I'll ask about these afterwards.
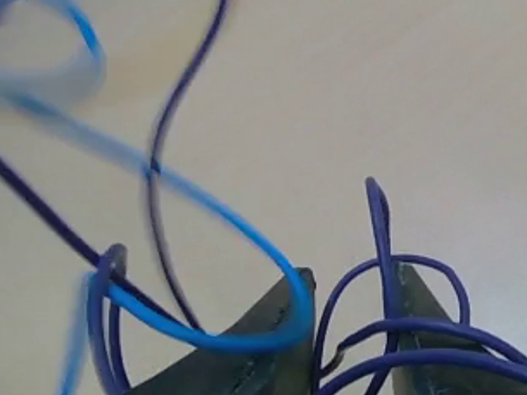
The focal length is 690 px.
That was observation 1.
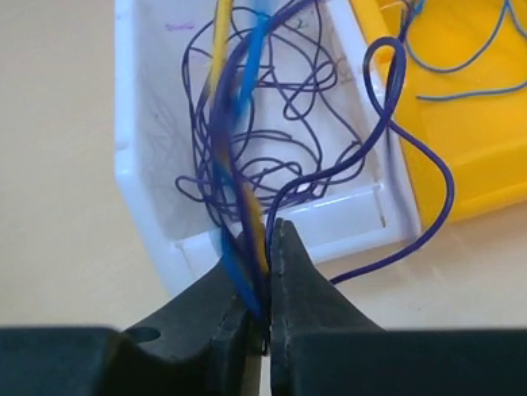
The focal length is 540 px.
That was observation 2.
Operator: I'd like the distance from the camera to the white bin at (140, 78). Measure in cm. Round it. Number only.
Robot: 26
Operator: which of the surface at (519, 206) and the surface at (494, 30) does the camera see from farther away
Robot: surface at (494, 30)
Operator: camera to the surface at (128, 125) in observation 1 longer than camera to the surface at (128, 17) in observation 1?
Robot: no
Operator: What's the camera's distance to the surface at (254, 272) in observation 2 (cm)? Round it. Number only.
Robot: 11
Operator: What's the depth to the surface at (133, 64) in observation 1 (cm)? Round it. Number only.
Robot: 41
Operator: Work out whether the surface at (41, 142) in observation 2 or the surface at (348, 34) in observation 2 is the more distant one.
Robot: surface at (41, 142) in observation 2
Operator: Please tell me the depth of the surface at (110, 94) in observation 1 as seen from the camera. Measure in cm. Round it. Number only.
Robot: 41
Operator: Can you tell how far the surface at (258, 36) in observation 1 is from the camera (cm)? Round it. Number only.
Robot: 37
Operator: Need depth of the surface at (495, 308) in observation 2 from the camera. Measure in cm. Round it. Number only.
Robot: 24
